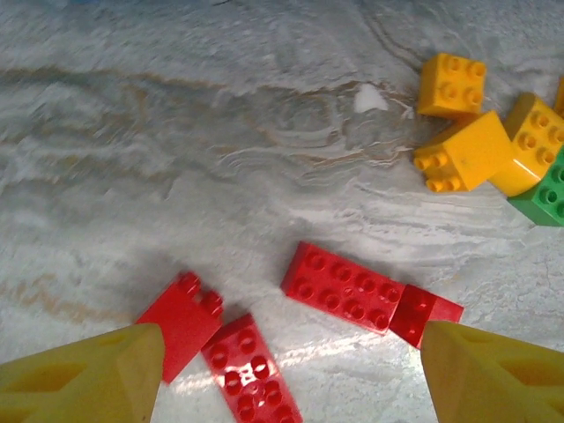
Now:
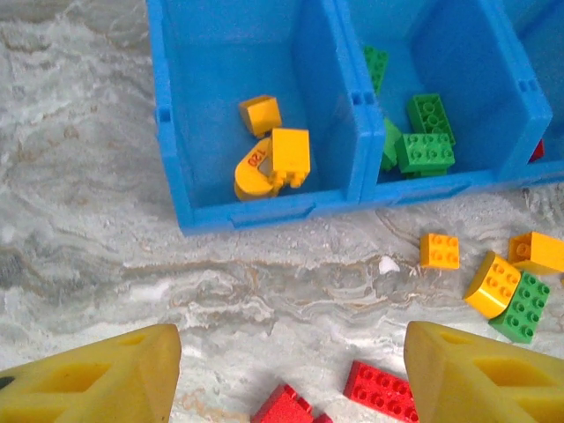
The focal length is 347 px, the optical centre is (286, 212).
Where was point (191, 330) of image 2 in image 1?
[27, 186]
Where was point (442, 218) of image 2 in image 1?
[467, 30]
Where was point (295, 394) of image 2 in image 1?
[197, 288]
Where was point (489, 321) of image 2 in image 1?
[510, 198]
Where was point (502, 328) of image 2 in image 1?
[528, 206]
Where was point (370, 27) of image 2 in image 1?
out of view
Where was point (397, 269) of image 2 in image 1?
[384, 106]
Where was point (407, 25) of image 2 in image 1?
out of view
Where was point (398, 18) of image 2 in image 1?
out of view
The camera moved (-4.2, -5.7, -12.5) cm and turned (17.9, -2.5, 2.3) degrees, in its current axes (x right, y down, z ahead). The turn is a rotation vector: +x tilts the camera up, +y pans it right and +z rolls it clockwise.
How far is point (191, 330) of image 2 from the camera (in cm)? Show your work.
In image 1: (27, 186)
Lens distortion: small
Without the rotation = (27, 186) rotated by (-17.9, 2.5, -2.3) degrees = (44, 305)
Disparity in x = 44 - 191 = -147 px
Pixels from centre = 44 - 286 = -242 px
Depth = (focal length * move right - pixels from centre * move ahead) / disparity = (347 * (-4.2) - (-242) * (-12.5)) / (-147) = (-1457.4 - 3025) / (-147) = -4482.4 / (-147) = 30.5 cm
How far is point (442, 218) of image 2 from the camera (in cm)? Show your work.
In image 1: (467, 30)
Lens distortion: small
Without the rotation = (467, 30) rotated by (-17.9, 2.5, -2.3) degrees = (461, 143)
Disparity in y = 143 - 218 = -75 px
Pixels from centre = 143 - 212 = -69 px
Depth = (focal length * move down - pixels from centre * move ahead) / disparity = (347 * (-5.7) - (-69) * (-12.5)) / (-75) = (-1977.9 - 862.5) / (-75) = -2840.4 / (-75) = 37.9 cm
